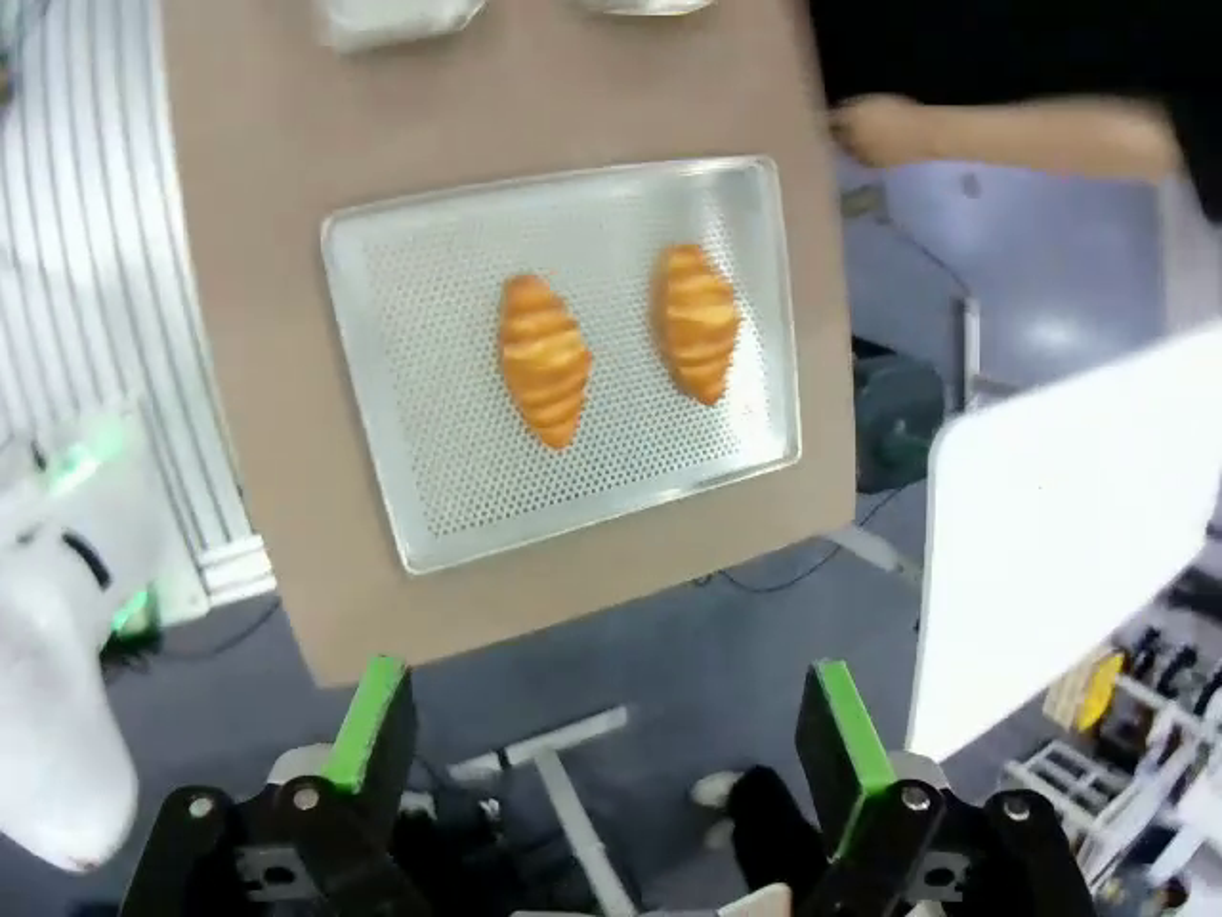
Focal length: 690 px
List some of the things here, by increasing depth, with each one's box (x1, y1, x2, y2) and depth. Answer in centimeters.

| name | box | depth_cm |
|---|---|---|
| perforated metal tray | [323, 157, 800, 573] | 52.0 |
| golden croissant | [500, 275, 592, 449] | 52.8 |
| golden croissant | [653, 245, 741, 405] | 56.9 |
| white board | [907, 323, 1222, 760] | 93.8 |
| yellow object | [1075, 651, 1125, 732] | 264.8 |

